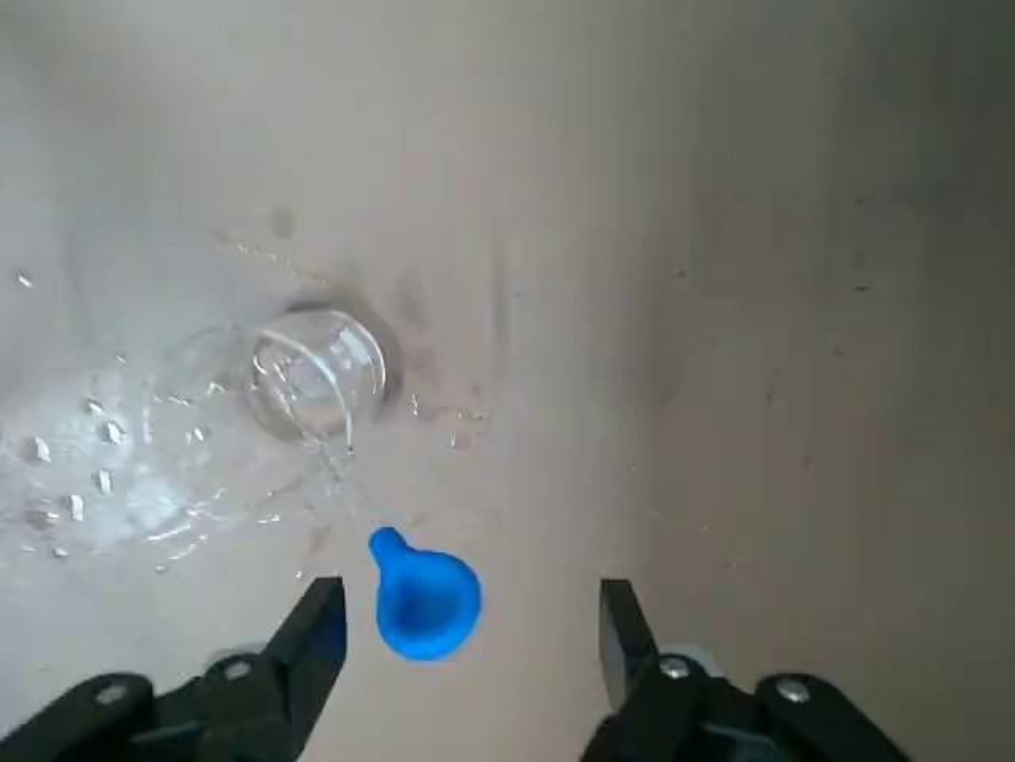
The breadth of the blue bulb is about 3.7cm.
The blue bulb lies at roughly 21.3cm from the camera.
